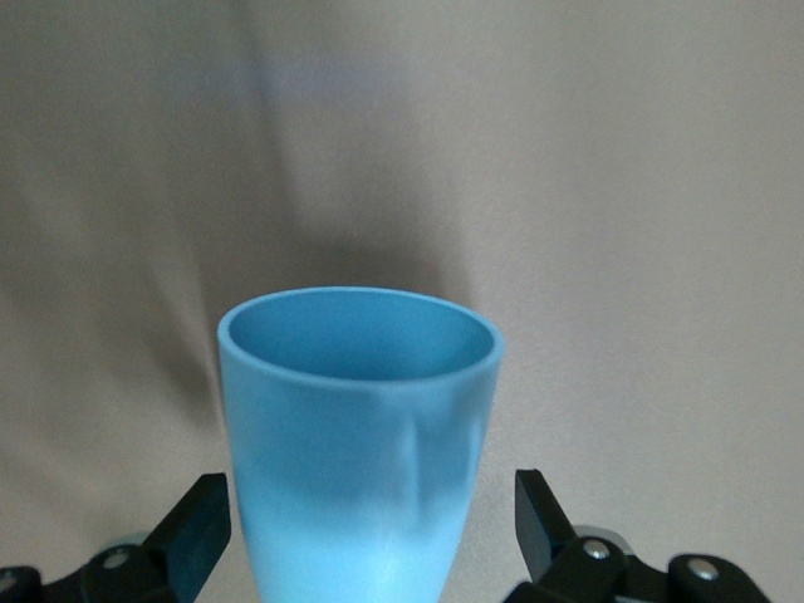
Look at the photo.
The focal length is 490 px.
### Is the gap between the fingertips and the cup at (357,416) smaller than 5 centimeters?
no

